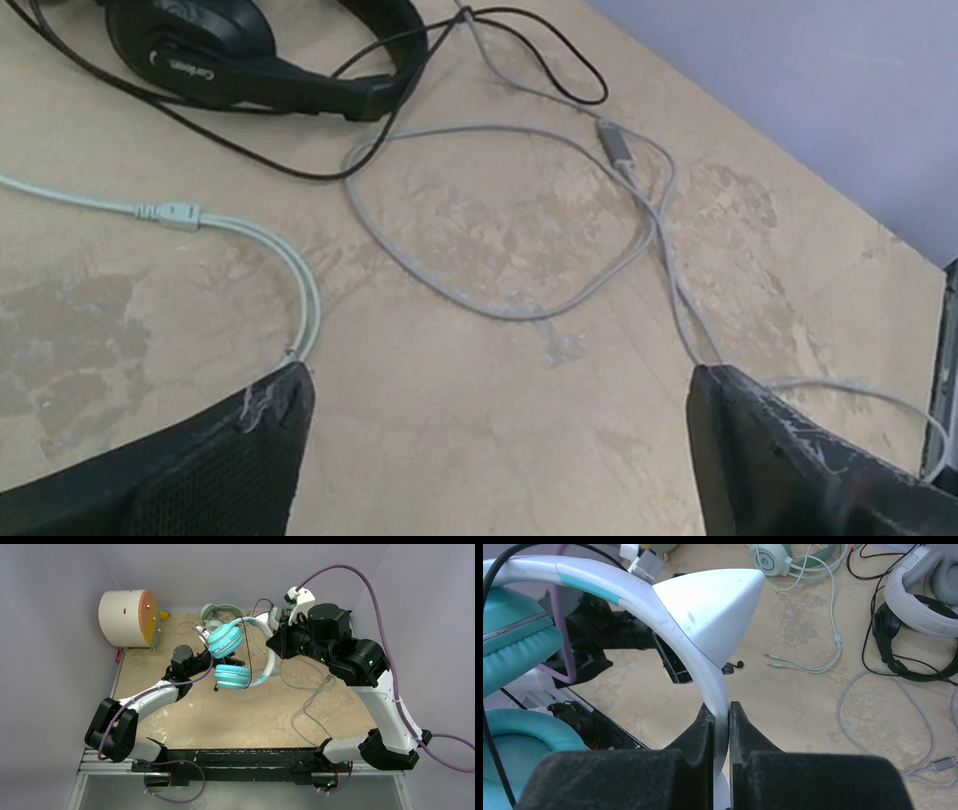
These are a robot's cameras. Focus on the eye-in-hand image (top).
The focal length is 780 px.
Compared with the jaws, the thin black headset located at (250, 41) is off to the left.
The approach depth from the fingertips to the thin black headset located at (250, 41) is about 28.0 centimetres.
